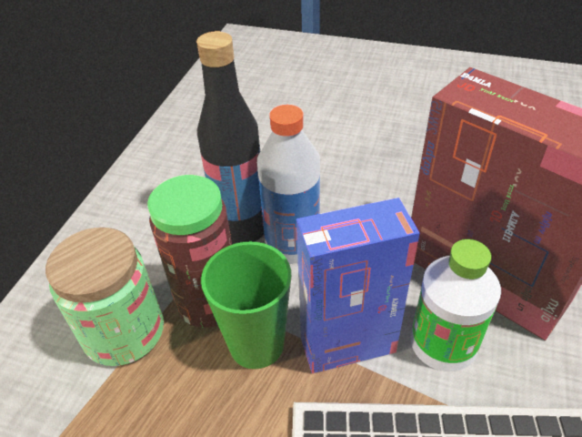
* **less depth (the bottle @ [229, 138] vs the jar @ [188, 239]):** the jar
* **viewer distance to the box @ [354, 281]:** 41.6cm
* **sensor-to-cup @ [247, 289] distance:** 50.6cm
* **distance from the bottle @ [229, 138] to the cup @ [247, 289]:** 14.0cm
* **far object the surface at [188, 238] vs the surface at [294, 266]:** the surface at [294, 266]
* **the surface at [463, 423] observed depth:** 44.7cm
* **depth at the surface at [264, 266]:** 48.5cm
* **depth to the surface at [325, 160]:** 71.0cm
